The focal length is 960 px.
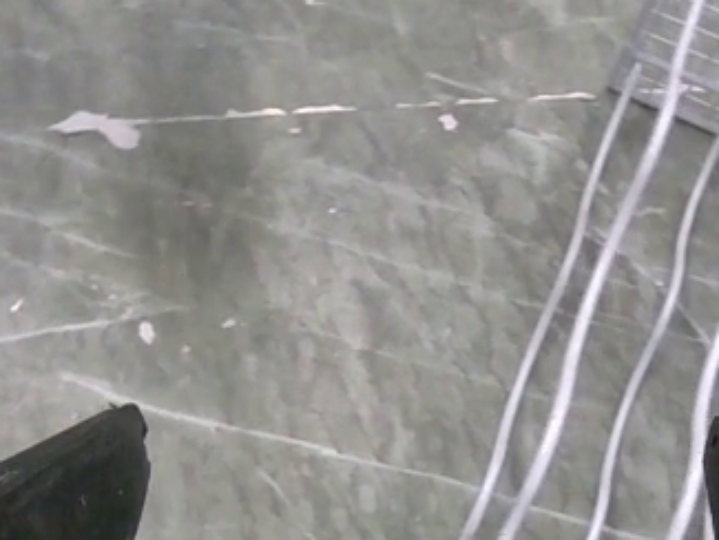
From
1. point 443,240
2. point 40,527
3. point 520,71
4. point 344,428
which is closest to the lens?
point 40,527

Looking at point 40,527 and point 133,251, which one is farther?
point 133,251

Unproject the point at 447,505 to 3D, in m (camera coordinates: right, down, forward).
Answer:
(0.032, 0.084, 0.336)

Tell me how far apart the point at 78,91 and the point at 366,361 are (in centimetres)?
15.3

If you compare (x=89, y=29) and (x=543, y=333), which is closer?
(x=543, y=333)

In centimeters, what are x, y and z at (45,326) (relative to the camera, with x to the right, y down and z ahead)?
(-11.0, 2.0, 35.2)

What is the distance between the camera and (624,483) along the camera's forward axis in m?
0.341

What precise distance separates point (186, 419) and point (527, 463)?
0.122 metres

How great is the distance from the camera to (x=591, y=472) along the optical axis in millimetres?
341

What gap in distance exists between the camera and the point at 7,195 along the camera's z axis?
0.369 m

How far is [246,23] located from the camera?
1.308 ft

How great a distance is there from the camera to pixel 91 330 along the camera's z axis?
1.156ft

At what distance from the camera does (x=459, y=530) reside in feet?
1.093

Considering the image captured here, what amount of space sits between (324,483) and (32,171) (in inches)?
6.27

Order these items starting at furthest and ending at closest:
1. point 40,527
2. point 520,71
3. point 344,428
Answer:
1. point 520,71
2. point 344,428
3. point 40,527

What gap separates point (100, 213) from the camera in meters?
0.368

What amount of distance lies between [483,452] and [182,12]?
0.212 m

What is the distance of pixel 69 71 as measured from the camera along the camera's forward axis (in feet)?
1.270

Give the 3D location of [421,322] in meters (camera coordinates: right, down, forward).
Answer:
(0.024, 0.020, 0.359)

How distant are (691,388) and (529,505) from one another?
0.078 meters

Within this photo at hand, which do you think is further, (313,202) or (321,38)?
(321,38)

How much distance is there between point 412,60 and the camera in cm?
39.6

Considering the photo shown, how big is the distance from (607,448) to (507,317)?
0.200ft
